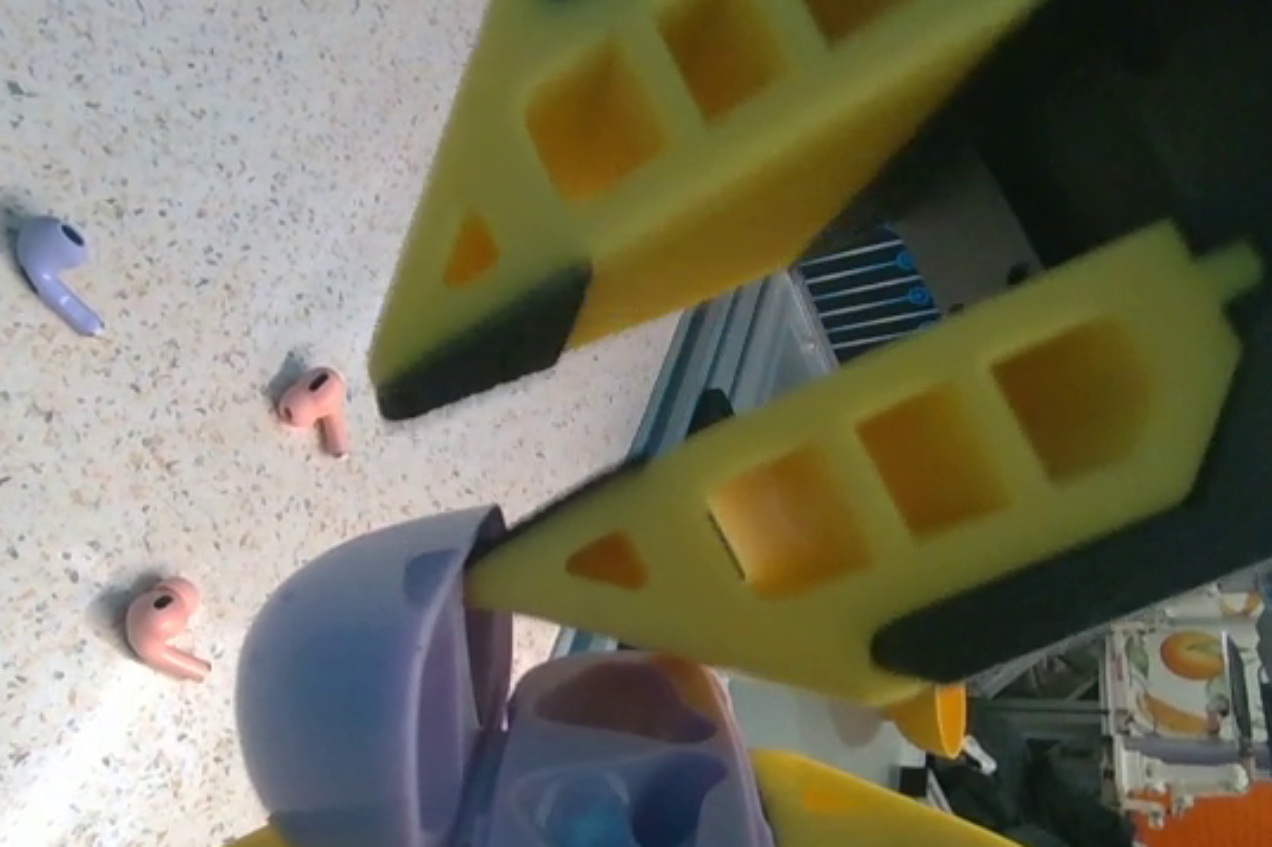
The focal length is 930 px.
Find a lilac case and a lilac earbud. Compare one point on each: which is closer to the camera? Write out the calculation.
Lilac case: pixel (603, 819), depth ≈ 6.6 cm
Lilac earbud: pixel (51, 245), depth ≈ 23.4 cm
Compare the depths: 6.6 < 23.4
Closer: lilac case
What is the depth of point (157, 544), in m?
0.26
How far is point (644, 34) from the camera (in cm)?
7.2
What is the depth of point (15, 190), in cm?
24.0
